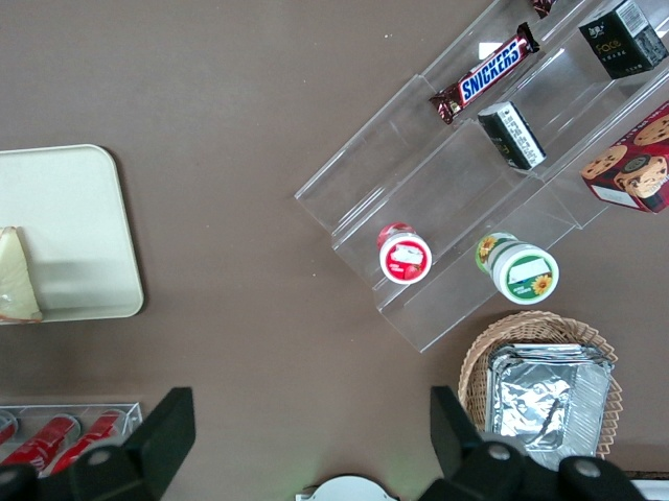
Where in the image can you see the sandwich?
(18, 277)

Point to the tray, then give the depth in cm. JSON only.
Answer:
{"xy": [73, 230], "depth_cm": 61.0}

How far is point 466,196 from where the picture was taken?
59.2 centimetres

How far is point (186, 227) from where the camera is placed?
606 mm

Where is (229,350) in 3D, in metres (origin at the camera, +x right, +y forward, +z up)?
(-0.177, 0.659, -0.164)

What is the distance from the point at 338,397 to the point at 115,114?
0.532m

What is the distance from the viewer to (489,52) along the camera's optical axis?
20.92 inches

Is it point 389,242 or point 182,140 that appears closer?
point 389,242

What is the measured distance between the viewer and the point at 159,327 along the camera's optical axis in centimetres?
64.9

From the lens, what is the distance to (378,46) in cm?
53.6

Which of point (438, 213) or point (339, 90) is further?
point (438, 213)

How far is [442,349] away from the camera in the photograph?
0.657 meters

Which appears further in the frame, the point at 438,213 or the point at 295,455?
the point at 295,455

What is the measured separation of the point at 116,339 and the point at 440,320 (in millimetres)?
501

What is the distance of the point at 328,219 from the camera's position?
59.8 centimetres

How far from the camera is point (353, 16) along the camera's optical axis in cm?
52.6

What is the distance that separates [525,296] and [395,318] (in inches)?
10.04

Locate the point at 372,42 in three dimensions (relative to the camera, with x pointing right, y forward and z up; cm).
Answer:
(4.1, 53.4, 26.4)

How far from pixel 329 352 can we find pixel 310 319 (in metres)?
0.063
